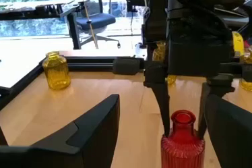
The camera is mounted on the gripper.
1. How far past the fingertips, in the pointing direction, is the red vase @ <183, 148>, in centimeters? Digits only.
12.3
2. left or right of the jaws: the red vase @ <183, 148>
right
3. Give the vertical distance between the gripper's pointing direction and the red vase @ <183, 148> in the hand-mounted camera view. Use centimeters.
13.4 down
